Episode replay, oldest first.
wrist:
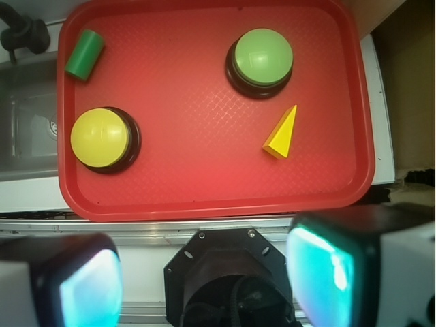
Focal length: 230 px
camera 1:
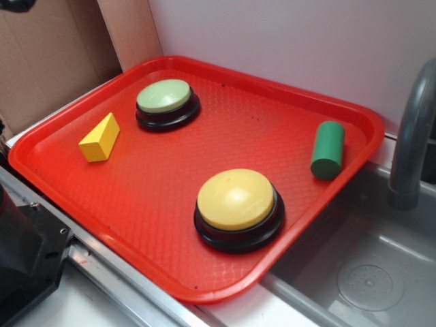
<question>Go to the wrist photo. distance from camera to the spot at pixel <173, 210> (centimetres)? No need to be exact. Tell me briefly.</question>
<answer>Approximately 28 centimeters.</answer>
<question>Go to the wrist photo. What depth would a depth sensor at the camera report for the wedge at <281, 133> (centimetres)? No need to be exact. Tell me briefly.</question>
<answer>Somewhere near 27 centimeters.</answer>
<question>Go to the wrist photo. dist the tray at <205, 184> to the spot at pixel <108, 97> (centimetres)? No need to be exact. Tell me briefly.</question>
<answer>About 17 centimeters, straight-line.</answer>
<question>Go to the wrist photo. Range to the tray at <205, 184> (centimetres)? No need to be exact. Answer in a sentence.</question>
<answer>It's roughly 29 centimeters from the lens.</answer>
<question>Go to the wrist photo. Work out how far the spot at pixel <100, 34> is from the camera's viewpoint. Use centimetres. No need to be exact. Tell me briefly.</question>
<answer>30 centimeters or so.</answer>
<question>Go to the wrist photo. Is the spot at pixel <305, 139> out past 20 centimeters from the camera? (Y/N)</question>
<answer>Y</answer>
